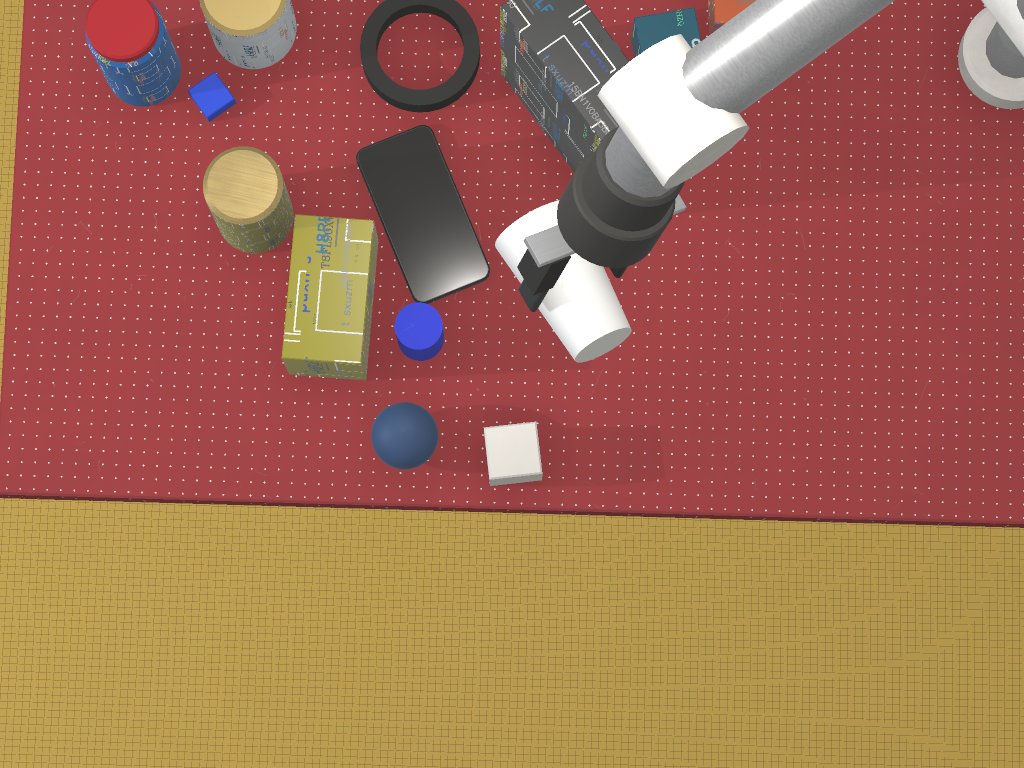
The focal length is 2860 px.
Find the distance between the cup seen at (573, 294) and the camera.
Maybe 2.07 metres.
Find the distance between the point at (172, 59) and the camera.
Maybe 2.43 metres.
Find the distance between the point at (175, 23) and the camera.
Maybe 2.50 metres.
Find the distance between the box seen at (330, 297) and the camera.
Maybe 2.38 metres.
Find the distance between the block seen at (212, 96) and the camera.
Maybe 2.47 metres.
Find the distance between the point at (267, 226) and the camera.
Maybe 2.38 metres.
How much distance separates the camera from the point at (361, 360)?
About 2.37 metres.
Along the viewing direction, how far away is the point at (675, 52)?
Roughly 1.85 metres from the viewpoint.
